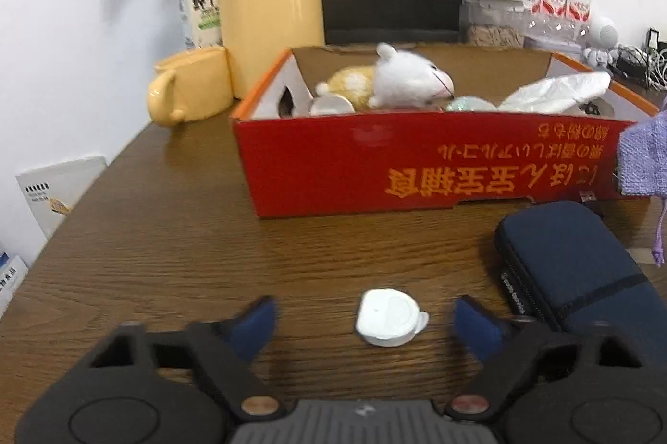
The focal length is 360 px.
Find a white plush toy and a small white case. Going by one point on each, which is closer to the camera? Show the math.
White plush toy: at (407, 77), depth ≈ 25.0 cm
Small white case: at (389, 317), depth ≈ 15.3 cm
Depths: 15.3 < 25.0
Closer to the camera: small white case
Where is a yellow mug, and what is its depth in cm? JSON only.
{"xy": [191, 91], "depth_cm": 37.5}
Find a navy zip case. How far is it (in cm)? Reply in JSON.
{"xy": [585, 281], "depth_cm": 13.2}
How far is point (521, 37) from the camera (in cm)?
51.7
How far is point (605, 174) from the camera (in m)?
0.220
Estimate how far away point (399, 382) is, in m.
0.140
